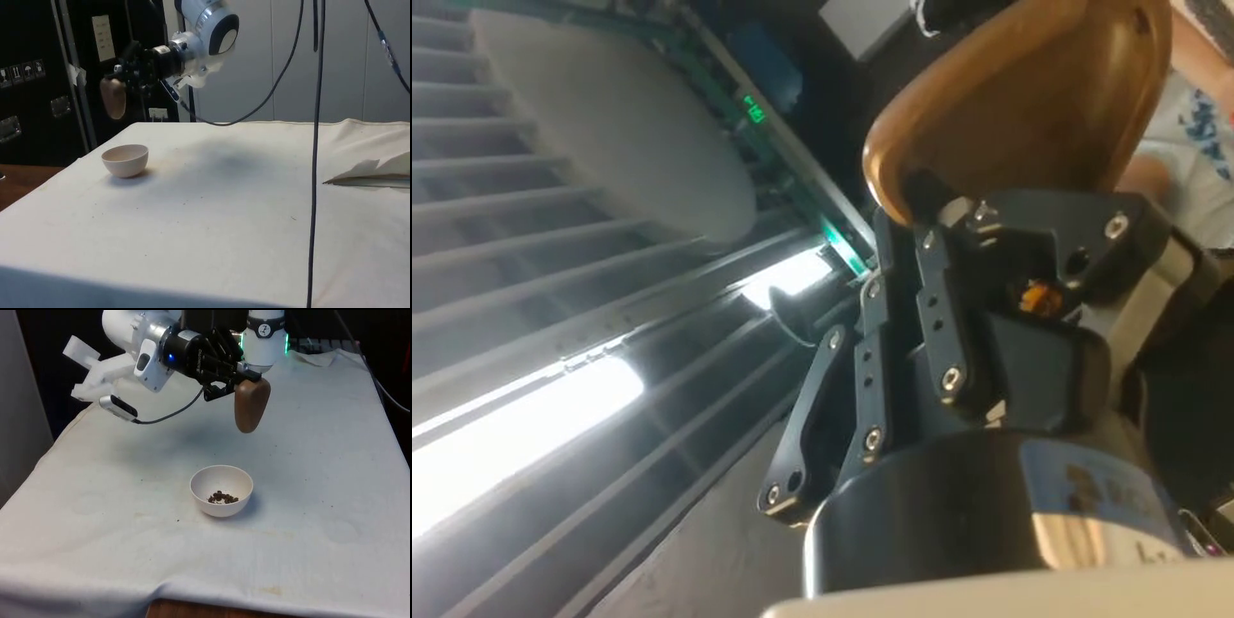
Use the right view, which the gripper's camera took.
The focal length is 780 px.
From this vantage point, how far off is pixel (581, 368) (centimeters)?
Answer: Pixel (581, 368) sits about 238.7 centimeters away.
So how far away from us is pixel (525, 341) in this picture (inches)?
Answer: I'd estimate 89.1 inches.
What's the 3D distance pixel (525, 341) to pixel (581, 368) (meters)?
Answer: Close to 0.191 meters.
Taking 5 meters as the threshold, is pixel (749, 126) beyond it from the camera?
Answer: no
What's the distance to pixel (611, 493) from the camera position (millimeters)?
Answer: Looks like 2362 millimeters.
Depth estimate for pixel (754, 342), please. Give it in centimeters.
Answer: Looks like 330.2 centimeters.
